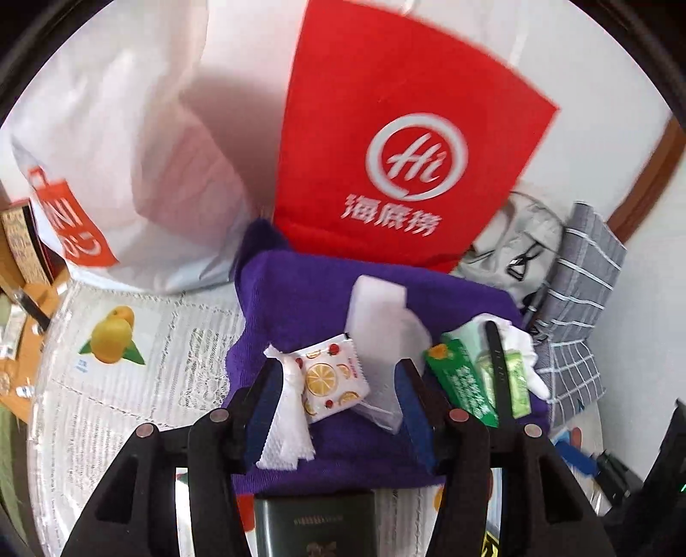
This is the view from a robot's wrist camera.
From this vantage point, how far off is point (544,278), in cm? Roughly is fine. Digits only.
29
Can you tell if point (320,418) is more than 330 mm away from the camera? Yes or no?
No
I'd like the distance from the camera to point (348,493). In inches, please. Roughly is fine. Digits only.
5
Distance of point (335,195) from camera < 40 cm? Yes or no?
Yes
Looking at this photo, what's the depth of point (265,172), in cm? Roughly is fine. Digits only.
27
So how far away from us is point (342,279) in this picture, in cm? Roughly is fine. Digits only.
26
